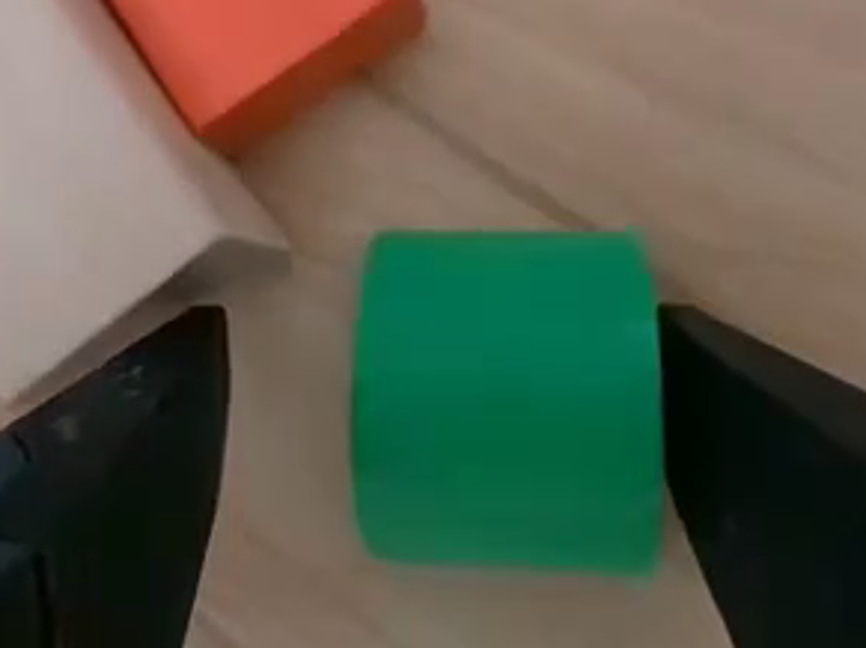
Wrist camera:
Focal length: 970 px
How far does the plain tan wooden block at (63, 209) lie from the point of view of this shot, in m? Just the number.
0.090
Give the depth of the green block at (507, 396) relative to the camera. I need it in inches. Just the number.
3.6
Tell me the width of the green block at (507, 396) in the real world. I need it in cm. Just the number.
2.8
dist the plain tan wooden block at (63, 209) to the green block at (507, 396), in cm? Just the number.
4.5
